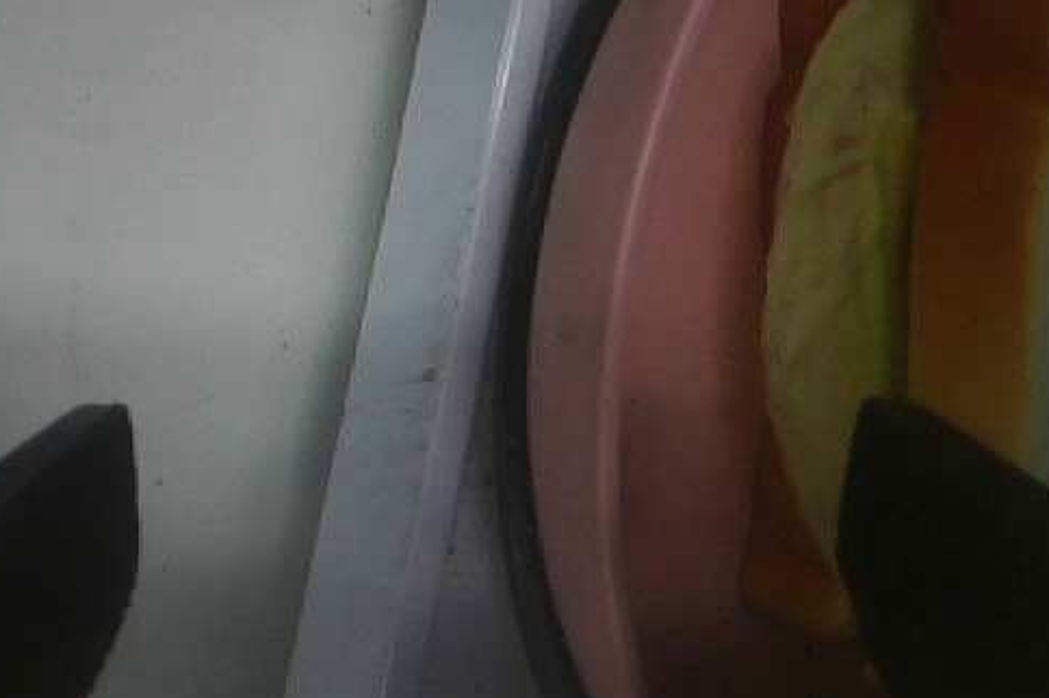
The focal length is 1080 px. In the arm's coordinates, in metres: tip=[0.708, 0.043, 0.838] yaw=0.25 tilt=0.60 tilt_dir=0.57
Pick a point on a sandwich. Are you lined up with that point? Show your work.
Sandwich: at (1013, 154)
Where the gripper would land if it went straight down: (201, 291)
Gap right in the image: about 0.089 m
Gap up in the image: about 0.031 m
Image right, in the arm's axes = (cos(yaw), sin(yaw)) = (cos(0.25), sin(0.25)) = (0.969, 0.247)
Image up, in the arm's axes = (-sin(yaw), cos(yaw)) = (-0.247, 0.969)
Move = gap right * image right + gap up * image up = 0.089 * (0.969, 0.247) + 0.031 * (-0.247, 0.969) = (0.079, 0.052) m
Target = tip + move = (0.708, 0.043) + (0.079, 0.052) = (0.787, 0.095) m
Distance to move = sqrt(0.079^2 + 0.052^2) = 0.095 m
Lined up (within 0.02 m)? 0.095 >= 0.02, so no
